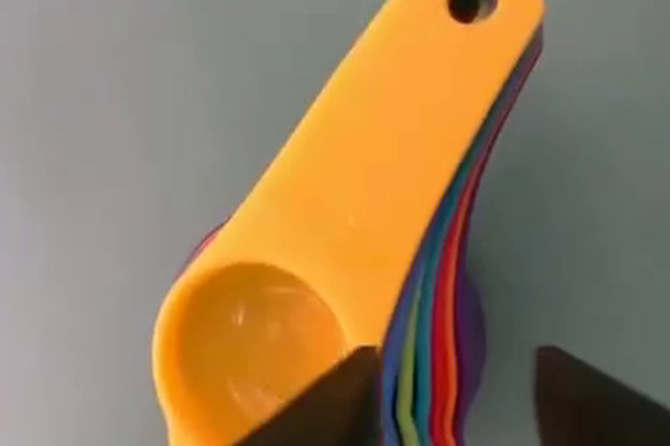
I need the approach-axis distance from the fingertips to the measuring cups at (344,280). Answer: 1.1 cm
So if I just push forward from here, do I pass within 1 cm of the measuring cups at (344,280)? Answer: Nope
